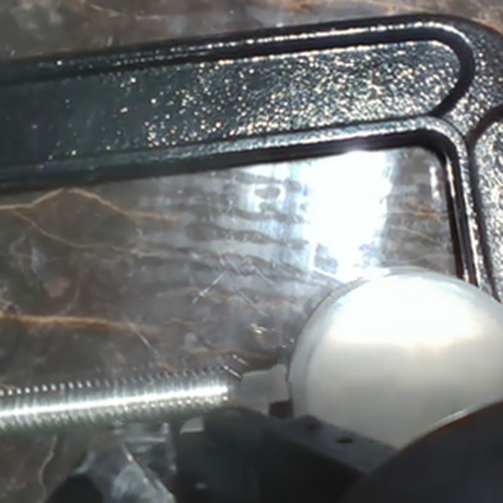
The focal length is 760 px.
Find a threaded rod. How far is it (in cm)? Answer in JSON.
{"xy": [46, 409], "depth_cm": 25.6}
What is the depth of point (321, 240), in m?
0.276
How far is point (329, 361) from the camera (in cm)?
19.7
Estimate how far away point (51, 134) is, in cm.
27.2
